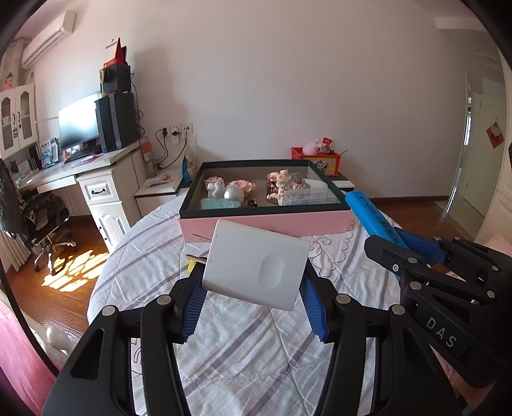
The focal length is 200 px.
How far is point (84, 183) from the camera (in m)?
0.85
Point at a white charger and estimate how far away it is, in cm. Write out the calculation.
Position in the image: (253, 265)
Edge pixels: (208, 254), (302, 277)
Span in pixels = sqrt((302 - 208)^2 + (277 - 254)^2) = 97 px
Physical span ≈ 4.9 cm
Depth = focal length * physical span / span in pixels = 200 * 4.9 / 97 = 10.1 cm
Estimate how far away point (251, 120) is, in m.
1.33
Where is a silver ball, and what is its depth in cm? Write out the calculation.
Position in the image: (233, 191)
Edge pixels: (224, 189), (244, 196)
Span in pixels = sqrt((244 - 224)^2 + (196 - 189)^2) = 21 px
Physical span ≈ 3.9 cm
Depth = focal length * physical span / span in pixels = 200 * 3.9 / 21 = 37.1 cm
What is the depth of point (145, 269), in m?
0.25
